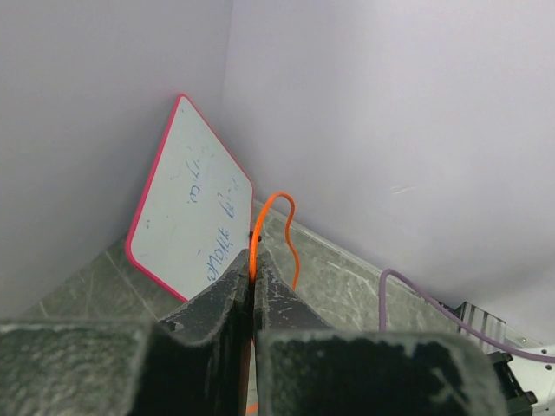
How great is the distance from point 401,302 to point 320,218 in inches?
10.75

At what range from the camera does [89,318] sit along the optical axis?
66.4 cm

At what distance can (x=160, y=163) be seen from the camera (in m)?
0.610

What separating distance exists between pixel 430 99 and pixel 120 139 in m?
0.555

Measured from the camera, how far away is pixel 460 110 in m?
0.649

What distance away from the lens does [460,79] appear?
62.3 centimetres

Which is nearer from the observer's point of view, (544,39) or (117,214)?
(544,39)

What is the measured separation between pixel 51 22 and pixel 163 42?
207 millimetres

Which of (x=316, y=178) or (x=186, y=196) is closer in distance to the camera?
(x=186, y=196)

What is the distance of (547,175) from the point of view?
0.637m

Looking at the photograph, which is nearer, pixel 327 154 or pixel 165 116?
pixel 165 116

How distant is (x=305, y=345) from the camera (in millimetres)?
33

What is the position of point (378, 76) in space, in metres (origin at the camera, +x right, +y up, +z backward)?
(0.184, 0.240, -0.686)

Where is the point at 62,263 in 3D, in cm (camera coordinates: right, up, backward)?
(-39.8, -10.4, -68.2)

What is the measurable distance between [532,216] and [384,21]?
44.0 centimetres

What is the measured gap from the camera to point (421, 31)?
613mm

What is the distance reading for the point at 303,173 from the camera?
89.3 cm

